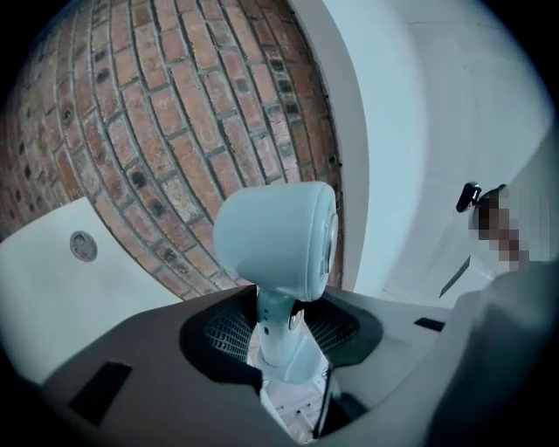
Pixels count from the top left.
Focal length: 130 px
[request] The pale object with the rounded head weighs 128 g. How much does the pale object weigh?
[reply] 128 g
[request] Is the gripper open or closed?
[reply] Closed around an object
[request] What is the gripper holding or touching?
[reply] It is holding a pale object with a rounded, cylindrical head and a narrower stem.
[request] The spot at [275, 240] and the spot at pixel [184, 264]: distance?
[reply] approx. 14.5 inches
[request] Give the depth of the spot at [275, 240] relative to the camera.
[reply] approx. 2.3 inches
[request] Is the gap between the camera and the spot at pixel [218, 125] smaller than 6.5 inches?
[reply] no
[request] I'd like the distance from the camera to the spot at pixel [391, 298].
[reply] approx. 84.6 inches
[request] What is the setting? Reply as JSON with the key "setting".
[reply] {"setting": "indoor room"}
